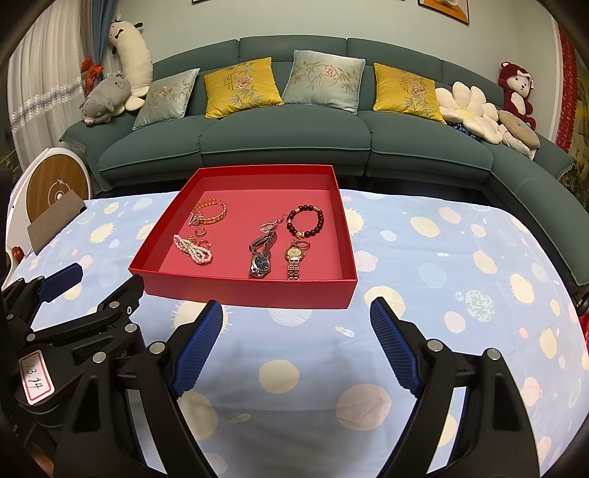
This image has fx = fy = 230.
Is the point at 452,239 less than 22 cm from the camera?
no

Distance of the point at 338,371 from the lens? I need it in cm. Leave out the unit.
17.3

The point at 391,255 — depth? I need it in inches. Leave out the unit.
10.8

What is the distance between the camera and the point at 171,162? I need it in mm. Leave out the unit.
862

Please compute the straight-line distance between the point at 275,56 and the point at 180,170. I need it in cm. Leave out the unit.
94.9

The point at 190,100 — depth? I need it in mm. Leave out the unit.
1117

